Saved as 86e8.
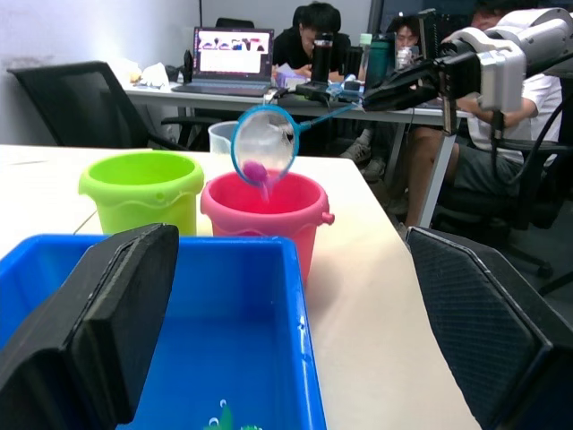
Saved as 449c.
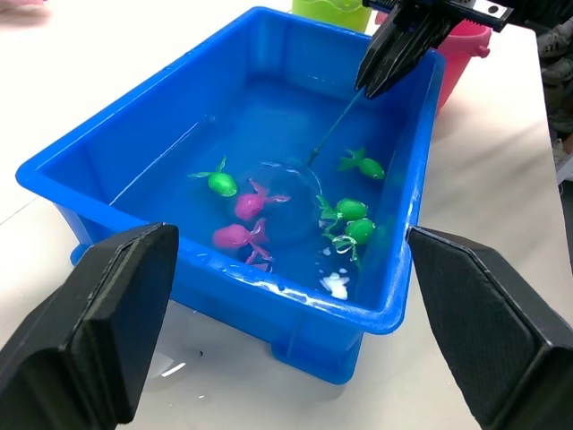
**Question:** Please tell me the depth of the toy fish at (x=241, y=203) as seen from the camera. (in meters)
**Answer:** The camera is 0.243 m from the toy fish at (x=241, y=203).

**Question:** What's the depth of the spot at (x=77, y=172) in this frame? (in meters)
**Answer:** Depth: 0.195 m.

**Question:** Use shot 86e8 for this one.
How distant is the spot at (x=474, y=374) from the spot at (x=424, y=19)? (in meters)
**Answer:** That's roughly 0.361 m.

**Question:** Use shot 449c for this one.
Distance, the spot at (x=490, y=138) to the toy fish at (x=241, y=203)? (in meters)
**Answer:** I'd say 0.318 m.

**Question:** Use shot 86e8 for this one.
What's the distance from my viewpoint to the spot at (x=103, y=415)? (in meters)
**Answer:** Its depth is about 0.060 m.

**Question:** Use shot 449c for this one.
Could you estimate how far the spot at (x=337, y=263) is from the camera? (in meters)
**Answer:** I'd say 0.227 m.

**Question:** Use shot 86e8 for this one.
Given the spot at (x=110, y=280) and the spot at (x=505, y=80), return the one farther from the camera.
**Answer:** That's the spot at (x=505, y=80).

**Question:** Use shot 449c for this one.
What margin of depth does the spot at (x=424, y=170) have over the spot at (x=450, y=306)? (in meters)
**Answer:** Looks like 0.126 m.

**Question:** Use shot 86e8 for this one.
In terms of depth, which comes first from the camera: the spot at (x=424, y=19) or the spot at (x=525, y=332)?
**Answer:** The spot at (x=525, y=332) is closest.

